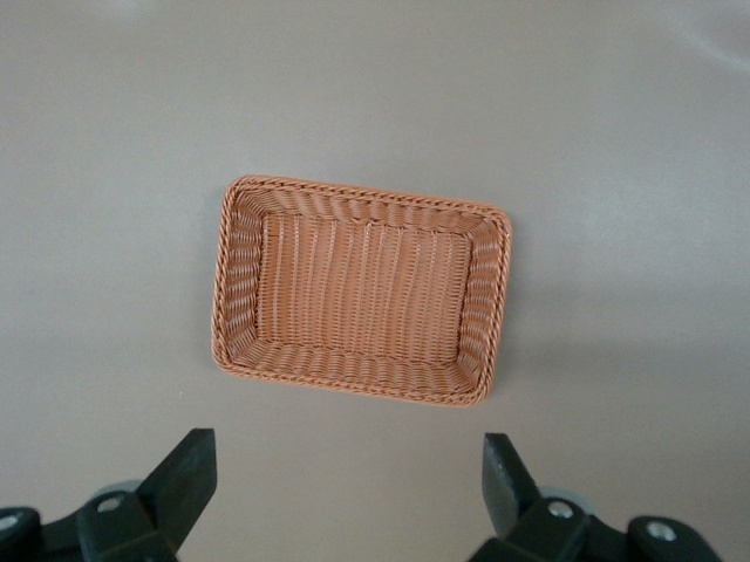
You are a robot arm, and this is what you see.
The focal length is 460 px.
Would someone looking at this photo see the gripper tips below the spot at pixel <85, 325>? Yes.
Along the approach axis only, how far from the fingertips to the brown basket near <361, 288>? About 437 millimeters.
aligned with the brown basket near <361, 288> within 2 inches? yes
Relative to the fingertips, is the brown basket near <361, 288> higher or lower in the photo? Higher.
